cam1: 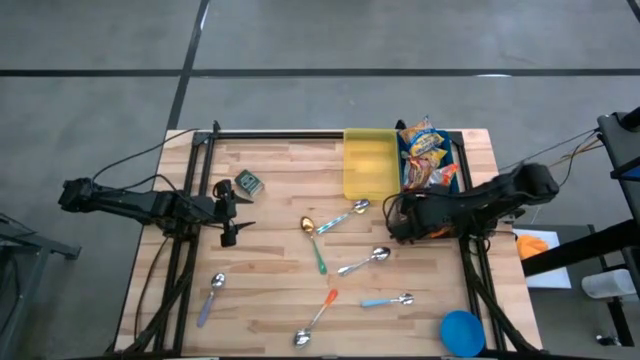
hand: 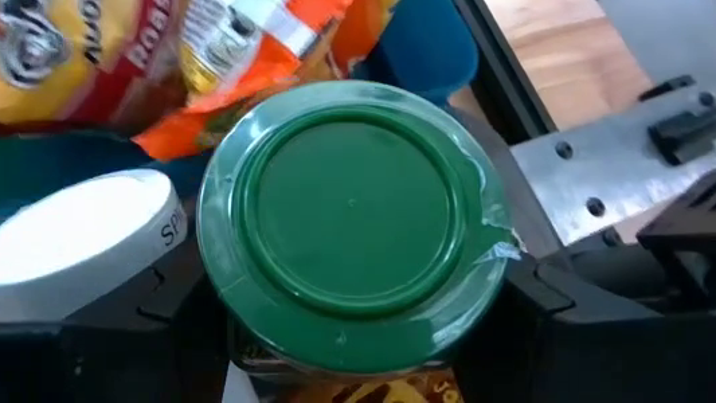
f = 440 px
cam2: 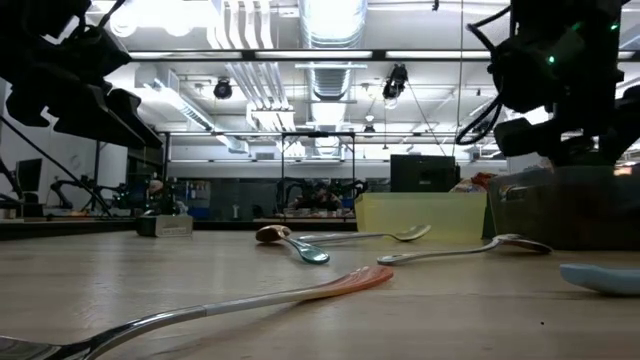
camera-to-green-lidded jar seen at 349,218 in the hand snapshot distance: 6.1 centimetres
